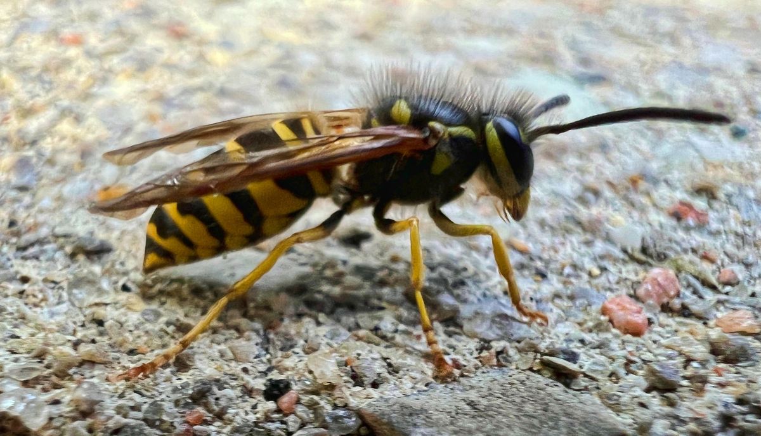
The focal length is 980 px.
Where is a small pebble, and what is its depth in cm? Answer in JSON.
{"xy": [625, 315], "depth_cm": 3.3}
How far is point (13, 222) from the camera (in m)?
0.04
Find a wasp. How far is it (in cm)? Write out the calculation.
Location: (351, 173)
Opposite edges: (96, 209), (726, 118)
Size in pixels = √((726 - 96)² + (209 - 118)²) = 637 px
Real size ≈ 2.3 cm
Distance = focal length × real size / size in pixels = 980 × 2.3 / 637 = 3.5 cm
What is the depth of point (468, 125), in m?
0.04
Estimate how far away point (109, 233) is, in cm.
3.6
